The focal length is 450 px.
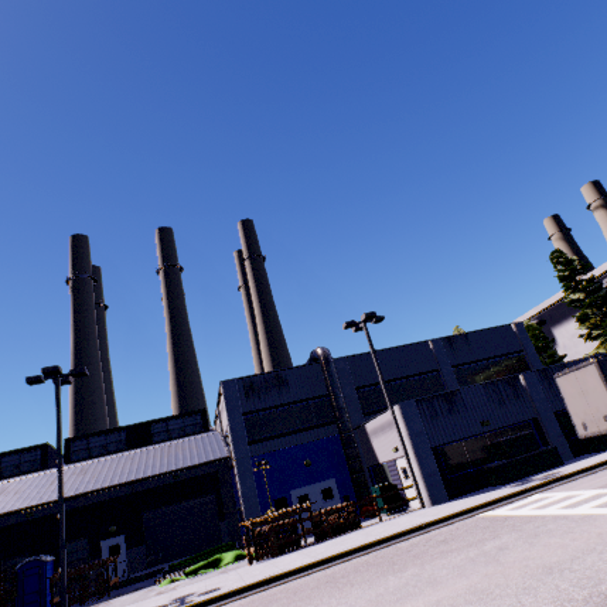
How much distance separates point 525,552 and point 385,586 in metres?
3.39

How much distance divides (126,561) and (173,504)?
169 inches

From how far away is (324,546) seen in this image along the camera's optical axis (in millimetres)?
19166

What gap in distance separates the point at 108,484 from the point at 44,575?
514 centimetres

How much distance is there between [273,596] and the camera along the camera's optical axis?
13991mm

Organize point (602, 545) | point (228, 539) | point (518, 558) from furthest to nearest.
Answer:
1. point (228, 539)
2. point (518, 558)
3. point (602, 545)

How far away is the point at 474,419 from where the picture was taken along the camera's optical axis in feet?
80.2

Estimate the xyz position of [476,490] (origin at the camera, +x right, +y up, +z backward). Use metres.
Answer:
(8.72, -9.35, -22.92)

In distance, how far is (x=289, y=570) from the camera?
1594cm

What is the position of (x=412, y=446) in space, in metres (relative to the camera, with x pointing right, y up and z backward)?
(5.54, -7.18, -23.01)

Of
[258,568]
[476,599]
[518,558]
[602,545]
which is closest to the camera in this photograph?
[476,599]

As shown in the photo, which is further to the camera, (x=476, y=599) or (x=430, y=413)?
(x=430, y=413)

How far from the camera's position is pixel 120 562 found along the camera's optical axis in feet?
96.8

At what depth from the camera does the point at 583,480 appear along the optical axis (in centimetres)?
1820

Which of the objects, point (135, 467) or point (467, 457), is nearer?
point (467, 457)

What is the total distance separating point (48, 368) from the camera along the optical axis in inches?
800

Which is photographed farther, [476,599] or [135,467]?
[135,467]

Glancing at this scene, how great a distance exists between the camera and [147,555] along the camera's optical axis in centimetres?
3254

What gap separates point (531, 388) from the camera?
25.7 metres

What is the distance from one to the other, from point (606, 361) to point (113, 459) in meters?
31.4

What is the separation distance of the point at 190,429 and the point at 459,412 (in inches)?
929

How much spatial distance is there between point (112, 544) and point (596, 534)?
31.5 meters

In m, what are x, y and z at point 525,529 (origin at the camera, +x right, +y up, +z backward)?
(6.21, -6.29, -12.71)
